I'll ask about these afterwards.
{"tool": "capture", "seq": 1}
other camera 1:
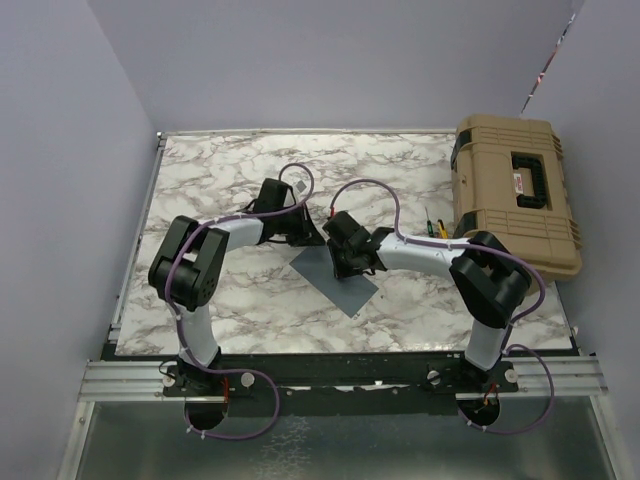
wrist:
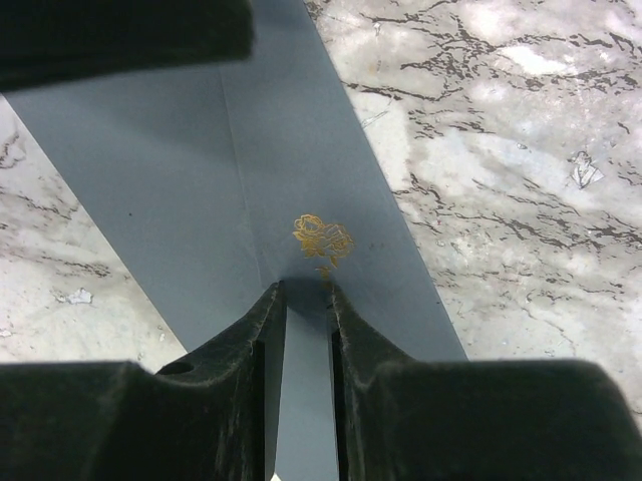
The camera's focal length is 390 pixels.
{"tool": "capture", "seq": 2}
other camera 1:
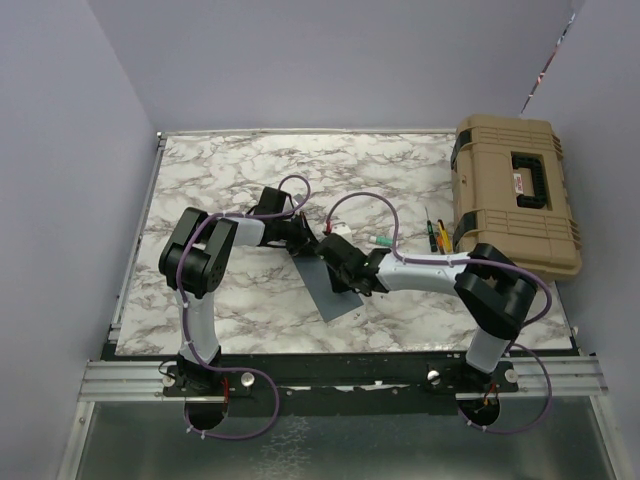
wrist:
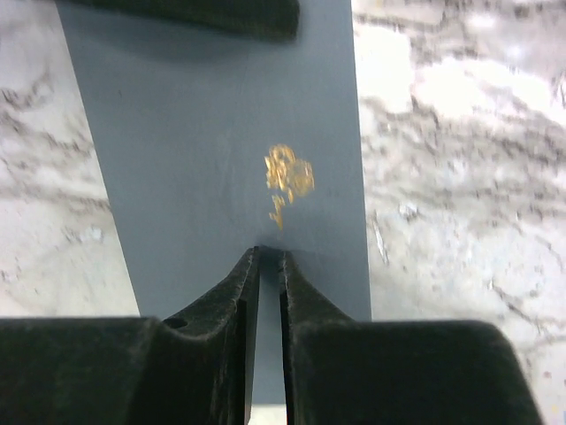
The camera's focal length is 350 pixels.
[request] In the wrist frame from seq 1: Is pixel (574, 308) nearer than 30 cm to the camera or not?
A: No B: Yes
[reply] B: Yes
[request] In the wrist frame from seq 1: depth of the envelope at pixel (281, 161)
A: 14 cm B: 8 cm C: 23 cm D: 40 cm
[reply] A: 14 cm
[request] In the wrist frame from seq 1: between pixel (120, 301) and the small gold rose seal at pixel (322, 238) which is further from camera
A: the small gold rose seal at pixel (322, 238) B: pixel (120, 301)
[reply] B: pixel (120, 301)
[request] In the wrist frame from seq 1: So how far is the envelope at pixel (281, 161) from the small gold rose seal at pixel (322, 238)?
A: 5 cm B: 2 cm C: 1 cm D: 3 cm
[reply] D: 3 cm
